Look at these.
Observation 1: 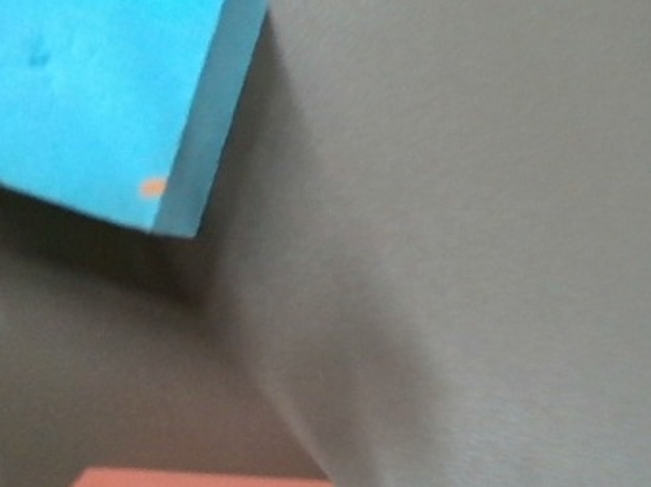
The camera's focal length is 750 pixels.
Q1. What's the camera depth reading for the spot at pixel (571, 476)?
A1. 183 mm

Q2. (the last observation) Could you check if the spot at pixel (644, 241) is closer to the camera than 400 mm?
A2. yep

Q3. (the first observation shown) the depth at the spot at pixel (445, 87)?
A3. 181 mm

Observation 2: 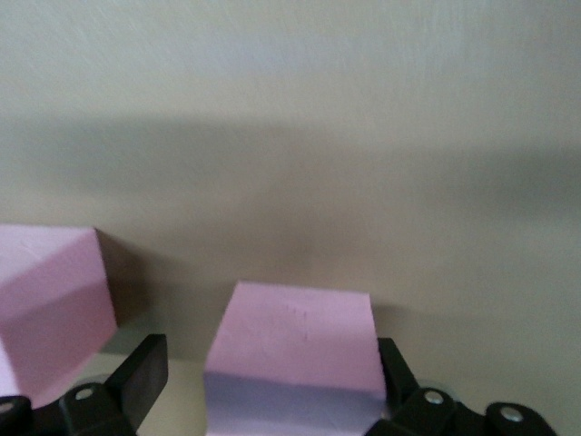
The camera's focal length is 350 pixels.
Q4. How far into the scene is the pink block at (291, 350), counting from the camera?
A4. 131 mm

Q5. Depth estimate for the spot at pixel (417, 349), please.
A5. 172 mm

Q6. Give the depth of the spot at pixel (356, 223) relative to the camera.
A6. 152 mm

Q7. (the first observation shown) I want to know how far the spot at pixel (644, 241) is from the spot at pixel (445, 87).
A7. 60 mm

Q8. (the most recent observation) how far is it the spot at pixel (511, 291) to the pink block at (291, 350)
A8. 103 mm

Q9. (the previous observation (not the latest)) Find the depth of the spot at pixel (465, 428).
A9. 182 mm

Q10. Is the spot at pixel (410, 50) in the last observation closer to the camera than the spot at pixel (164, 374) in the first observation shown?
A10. yep

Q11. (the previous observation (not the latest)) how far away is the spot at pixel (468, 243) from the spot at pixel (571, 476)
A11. 63 mm

